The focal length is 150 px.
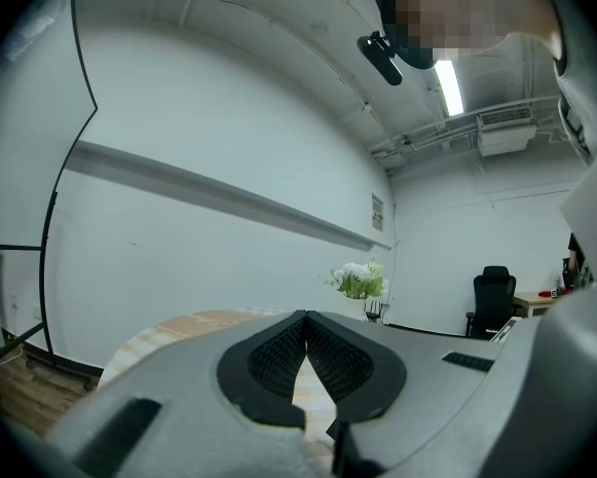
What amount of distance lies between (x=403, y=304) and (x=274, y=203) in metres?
2.672

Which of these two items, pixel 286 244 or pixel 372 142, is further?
pixel 372 142

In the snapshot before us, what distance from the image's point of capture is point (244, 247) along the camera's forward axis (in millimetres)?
1151

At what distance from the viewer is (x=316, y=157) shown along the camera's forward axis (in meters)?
1.483

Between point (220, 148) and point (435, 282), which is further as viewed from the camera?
point (435, 282)

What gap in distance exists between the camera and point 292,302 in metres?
1.389

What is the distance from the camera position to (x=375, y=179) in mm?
2356

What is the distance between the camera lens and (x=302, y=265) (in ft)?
4.889

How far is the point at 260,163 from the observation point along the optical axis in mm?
1092

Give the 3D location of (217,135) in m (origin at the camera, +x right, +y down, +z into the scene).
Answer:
(-0.572, -0.718, 0.887)

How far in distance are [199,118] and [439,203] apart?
3342 millimetres

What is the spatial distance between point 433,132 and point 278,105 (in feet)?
7.963

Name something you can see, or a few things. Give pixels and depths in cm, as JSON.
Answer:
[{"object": "table", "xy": [182, 330], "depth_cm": 41.4}]

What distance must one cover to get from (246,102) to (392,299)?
11.199 feet

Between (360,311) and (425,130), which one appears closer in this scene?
(360,311)

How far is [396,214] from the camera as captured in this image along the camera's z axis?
2.642m

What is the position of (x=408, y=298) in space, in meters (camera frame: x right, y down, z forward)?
(1.867, 1.037, 2.213)

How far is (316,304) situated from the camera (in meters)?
1.579
